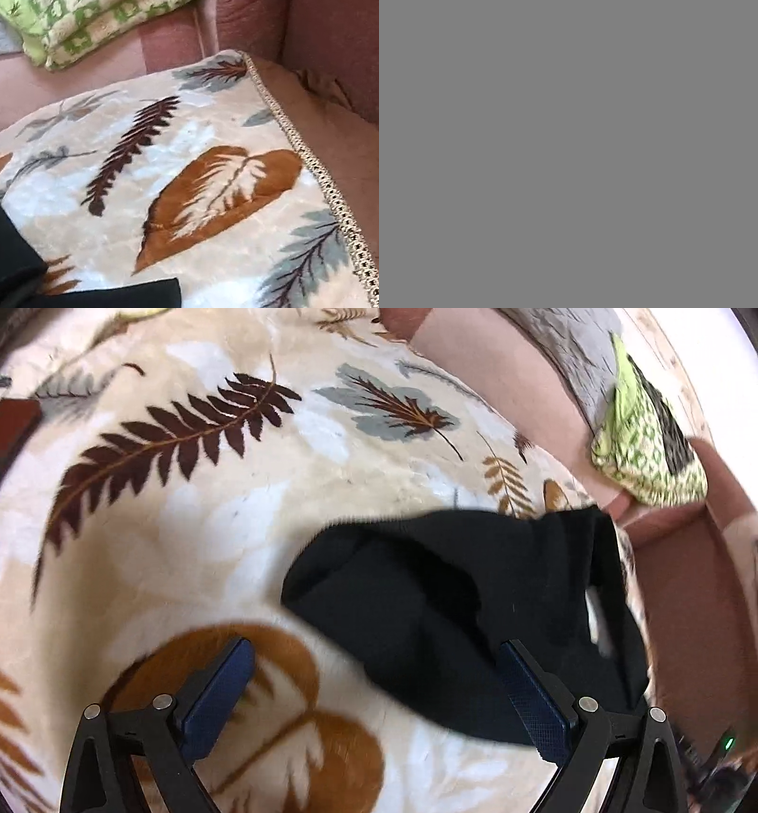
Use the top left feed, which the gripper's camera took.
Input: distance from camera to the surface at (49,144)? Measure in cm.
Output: Approximately 42.3 cm.
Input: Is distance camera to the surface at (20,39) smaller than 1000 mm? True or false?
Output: True.
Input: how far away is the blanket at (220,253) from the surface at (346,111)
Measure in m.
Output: Approximately 0.269 m.
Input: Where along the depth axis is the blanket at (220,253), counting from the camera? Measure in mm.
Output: Approximately 228 mm.
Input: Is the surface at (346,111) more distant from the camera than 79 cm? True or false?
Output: False.
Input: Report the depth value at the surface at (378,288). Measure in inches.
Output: Approximately 6.8 in.
